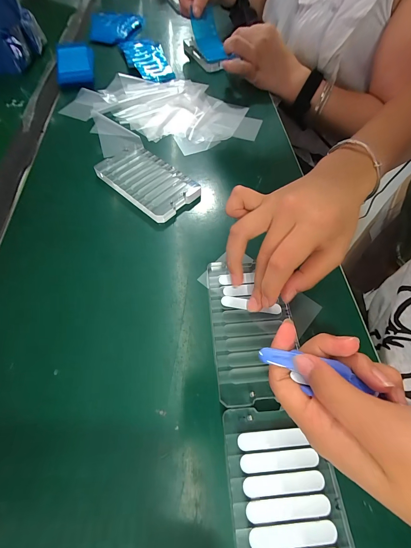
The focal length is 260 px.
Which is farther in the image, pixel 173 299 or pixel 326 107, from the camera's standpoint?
pixel 326 107

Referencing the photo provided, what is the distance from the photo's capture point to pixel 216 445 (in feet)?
0.595

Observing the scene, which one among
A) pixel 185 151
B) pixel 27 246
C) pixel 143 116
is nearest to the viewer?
pixel 27 246

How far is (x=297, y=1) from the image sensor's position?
431 mm

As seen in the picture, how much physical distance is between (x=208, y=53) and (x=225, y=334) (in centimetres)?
52.4

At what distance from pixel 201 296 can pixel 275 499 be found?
15.3 centimetres

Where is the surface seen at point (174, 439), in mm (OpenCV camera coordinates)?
(-23, 120, 186)

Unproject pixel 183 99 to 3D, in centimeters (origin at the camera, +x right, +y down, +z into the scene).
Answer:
(-3.5, -27.6, 40.8)

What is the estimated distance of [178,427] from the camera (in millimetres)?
189

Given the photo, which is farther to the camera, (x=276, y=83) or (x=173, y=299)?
(x=276, y=83)

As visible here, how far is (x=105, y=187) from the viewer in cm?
31.8

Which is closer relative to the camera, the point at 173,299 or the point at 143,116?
the point at 173,299

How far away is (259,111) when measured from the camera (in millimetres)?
398

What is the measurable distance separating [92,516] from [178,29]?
30.40 inches

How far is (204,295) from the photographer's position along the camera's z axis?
244 mm

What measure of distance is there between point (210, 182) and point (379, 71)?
0.333 meters

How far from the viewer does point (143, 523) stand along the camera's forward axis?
0.162 metres

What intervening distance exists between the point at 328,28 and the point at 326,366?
47.5 cm

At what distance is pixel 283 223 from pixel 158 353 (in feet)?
0.477

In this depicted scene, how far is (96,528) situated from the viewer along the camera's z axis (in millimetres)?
162

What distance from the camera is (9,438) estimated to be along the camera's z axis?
7.27 inches

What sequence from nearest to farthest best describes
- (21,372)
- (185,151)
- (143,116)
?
(21,372) < (185,151) < (143,116)

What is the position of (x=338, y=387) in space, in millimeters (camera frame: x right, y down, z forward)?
(70, 60, 135)
